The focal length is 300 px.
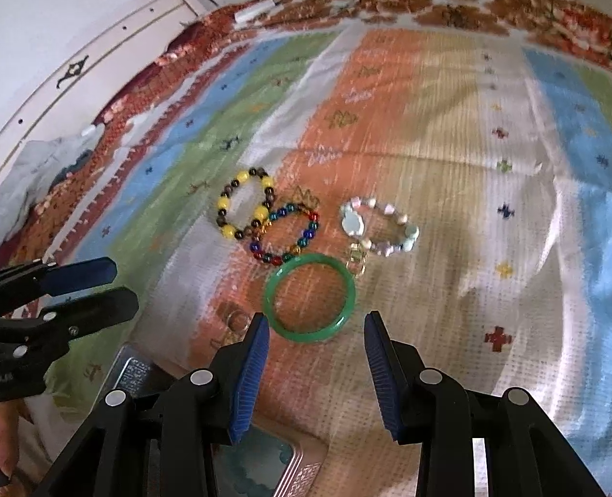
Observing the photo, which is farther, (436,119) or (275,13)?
(275,13)

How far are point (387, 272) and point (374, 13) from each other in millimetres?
682

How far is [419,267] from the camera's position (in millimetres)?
216

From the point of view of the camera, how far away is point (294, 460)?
0.363ft

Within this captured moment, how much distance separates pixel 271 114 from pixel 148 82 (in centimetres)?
58.4

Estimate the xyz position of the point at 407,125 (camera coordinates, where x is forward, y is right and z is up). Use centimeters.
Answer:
(30.1, 11.3, 13.9)

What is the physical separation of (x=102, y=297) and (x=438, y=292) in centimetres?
21.1

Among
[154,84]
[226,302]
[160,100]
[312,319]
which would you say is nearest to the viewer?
[312,319]

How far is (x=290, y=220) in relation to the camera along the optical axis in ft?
0.902

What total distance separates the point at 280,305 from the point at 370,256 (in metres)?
0.081

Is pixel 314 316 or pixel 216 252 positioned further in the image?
pixel 216 252

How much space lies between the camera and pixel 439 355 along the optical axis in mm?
176

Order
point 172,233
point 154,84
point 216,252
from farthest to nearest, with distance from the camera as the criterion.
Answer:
1. point 154,84
2. point 172,233
3. point 216,252

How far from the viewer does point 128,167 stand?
0.440 metres

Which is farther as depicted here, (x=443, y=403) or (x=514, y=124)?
(x=514, y=124)

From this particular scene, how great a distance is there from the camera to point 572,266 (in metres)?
0.169

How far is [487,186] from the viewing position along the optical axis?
0.230 metres

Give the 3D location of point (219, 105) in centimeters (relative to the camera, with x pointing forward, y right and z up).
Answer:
(45.4, -15.1, 24.5)

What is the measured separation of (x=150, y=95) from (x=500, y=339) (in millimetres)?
832

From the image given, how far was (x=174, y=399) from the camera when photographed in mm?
66

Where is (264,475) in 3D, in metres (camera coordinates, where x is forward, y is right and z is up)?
(0.111, -0.021, -0.108)

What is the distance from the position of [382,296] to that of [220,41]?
865 millimetres

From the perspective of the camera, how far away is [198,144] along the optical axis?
39.9 centimetres
